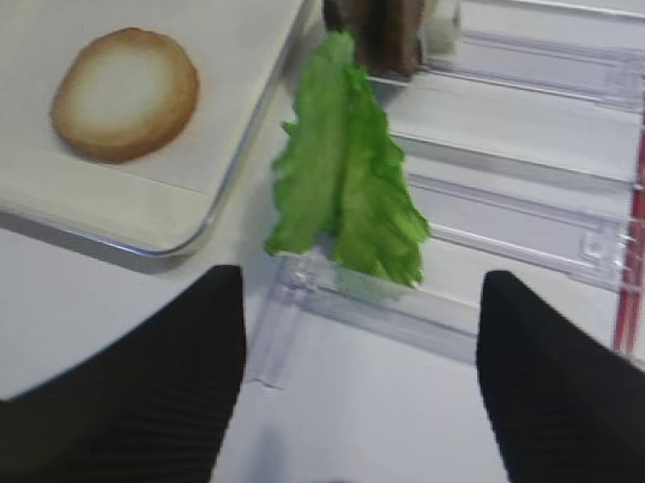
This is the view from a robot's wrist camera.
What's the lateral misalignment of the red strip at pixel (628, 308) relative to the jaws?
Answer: Right: 13.0cm.
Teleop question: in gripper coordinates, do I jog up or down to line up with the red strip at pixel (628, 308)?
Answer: Down.
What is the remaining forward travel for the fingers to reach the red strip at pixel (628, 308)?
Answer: 14.3cm.
